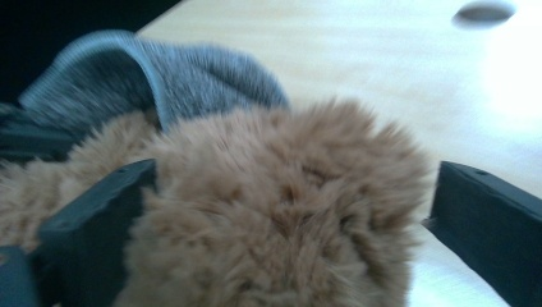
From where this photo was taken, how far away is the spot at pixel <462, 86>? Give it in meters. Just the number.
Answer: 0.233
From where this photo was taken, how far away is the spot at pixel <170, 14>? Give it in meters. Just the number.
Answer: 0.581
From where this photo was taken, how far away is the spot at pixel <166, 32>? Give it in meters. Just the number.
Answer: 0.509
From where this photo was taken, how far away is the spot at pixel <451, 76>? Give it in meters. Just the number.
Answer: 0.244
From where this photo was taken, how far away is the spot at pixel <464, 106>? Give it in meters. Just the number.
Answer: 0.218
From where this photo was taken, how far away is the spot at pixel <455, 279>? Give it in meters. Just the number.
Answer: 0.144
